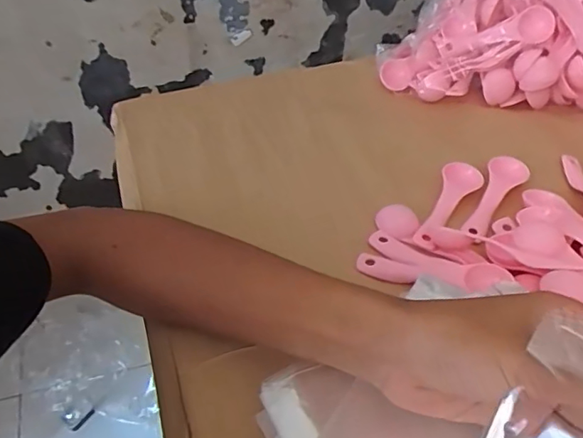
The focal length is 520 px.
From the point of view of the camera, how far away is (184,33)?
3.461 feet

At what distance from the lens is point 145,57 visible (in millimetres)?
1072

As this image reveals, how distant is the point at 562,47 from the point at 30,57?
3.099 ft

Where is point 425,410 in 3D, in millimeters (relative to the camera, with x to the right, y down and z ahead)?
(68, 98, 264)

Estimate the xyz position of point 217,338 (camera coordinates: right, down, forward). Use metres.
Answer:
(-0.049, 0.079, 0.344)

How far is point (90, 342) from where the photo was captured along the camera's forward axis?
1254mm

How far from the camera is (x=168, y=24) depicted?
103.5 cm

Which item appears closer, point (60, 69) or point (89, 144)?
point (60, 69)

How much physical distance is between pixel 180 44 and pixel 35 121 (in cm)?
36.0

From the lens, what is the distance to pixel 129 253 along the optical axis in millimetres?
337

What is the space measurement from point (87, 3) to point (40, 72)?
18.2 centimetres

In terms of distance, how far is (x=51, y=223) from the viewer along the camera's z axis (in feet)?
1.17

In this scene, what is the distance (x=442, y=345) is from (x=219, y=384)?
0.505ft

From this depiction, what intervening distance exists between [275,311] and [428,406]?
0.09 meters

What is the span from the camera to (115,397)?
3.936ft

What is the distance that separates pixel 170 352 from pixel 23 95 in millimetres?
940

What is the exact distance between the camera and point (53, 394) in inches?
46.58

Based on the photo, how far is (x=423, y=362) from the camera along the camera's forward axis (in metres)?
0.24

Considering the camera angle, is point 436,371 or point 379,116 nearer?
point 436,371

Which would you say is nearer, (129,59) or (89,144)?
(129,59)

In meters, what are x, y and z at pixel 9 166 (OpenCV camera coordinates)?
(-0.634, -0.119, 1.168)

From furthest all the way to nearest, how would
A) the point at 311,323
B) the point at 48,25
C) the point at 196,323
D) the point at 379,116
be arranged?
the point at 48,25
the point at 379,116
the point at 196,323
the point at 311,323

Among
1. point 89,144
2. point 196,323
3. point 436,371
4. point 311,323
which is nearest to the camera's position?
point 436,371
